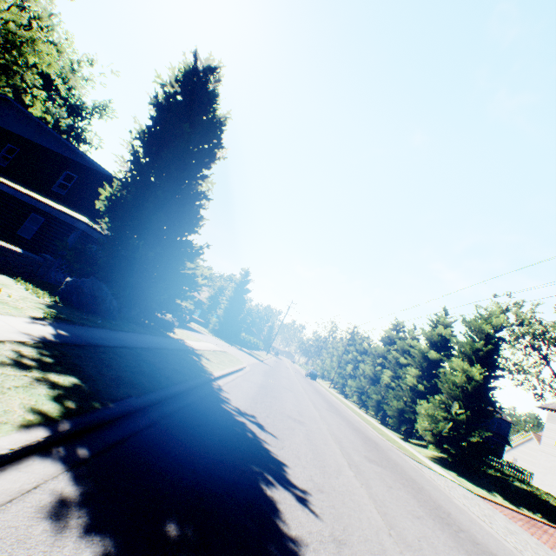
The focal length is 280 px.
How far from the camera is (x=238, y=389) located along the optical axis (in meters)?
9.64

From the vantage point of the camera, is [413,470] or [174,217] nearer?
[413,470]

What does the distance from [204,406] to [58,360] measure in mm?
2950

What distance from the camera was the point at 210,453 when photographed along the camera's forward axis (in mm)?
4090

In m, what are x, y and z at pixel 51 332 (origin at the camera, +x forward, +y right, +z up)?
(5.51, -4.49, -1.08)

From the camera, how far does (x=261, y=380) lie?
14742mm

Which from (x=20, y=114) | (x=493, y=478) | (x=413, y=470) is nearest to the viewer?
(x=413, y=470)

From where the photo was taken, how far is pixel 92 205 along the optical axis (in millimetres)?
18172

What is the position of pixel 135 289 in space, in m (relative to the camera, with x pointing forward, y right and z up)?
(12.55, -6.41, -0.53)

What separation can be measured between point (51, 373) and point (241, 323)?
34.0 metres

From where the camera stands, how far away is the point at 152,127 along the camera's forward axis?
13164 mm

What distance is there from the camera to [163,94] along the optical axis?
1486 cm

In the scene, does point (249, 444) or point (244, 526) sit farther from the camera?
point (249, 444)

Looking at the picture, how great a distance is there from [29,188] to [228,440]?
19278mm

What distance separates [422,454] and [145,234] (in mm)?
21162

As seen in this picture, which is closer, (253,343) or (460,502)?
(460,502)

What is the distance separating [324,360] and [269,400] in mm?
66318

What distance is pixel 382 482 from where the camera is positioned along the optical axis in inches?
278

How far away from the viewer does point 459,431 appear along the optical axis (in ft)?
55.5

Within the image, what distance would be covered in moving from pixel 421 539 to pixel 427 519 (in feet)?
5.02

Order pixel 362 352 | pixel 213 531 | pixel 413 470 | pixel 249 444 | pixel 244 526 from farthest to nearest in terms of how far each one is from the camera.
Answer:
pixel 362 352 → pixel 413 470 → pixel 249 444 → pixel 244 526 → pixel 213 531

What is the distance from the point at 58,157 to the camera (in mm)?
19062

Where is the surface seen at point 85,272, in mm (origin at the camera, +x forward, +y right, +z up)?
(12039, -8333, 245)
